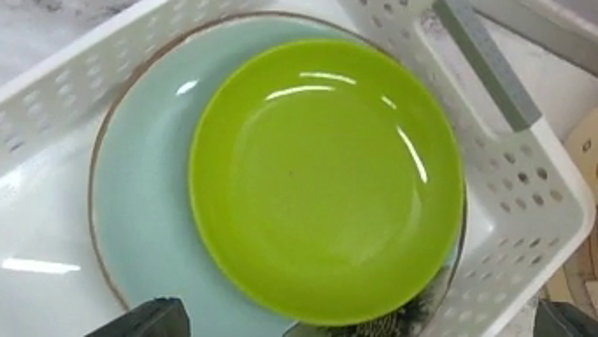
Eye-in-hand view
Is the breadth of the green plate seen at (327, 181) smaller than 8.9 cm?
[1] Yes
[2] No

[2] No

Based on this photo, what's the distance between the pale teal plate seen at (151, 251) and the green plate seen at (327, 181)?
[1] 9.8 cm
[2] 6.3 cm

[1] 9.8 cm

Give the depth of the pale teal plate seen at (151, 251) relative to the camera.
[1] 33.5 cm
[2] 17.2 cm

[1] 33.5 cm

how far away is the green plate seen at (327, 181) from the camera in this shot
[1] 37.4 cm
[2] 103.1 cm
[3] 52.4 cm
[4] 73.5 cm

[1] 37.4 cm

